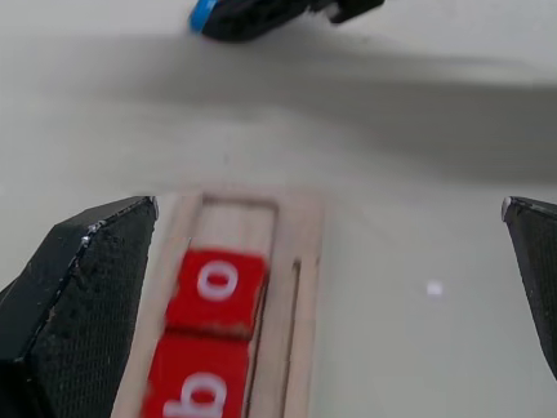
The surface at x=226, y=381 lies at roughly 16.6 centimeters from the camera.
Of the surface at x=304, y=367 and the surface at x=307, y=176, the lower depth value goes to the surface at x=304, y=367.
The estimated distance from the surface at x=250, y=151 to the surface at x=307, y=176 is 2.9 centimeters.
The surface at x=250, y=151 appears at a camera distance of 22.9 centimeters.
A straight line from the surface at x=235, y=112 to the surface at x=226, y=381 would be 12.8 centimeters long.
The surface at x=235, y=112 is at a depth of 24.3 centimeters.
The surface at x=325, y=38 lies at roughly 27.4 centimeters from the camera.
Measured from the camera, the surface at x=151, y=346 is 17.7 centimeters away.
